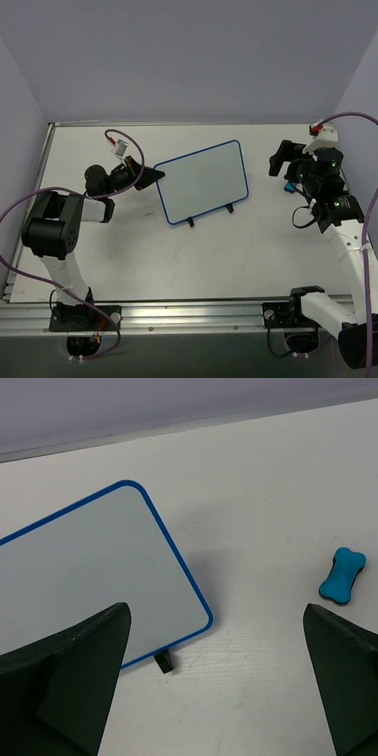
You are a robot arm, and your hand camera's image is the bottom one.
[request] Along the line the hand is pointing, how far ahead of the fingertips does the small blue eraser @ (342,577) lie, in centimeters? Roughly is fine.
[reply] Something like 16 cm.
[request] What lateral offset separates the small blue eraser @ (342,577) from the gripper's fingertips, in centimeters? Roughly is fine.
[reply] 16 cm to the right, more or less.
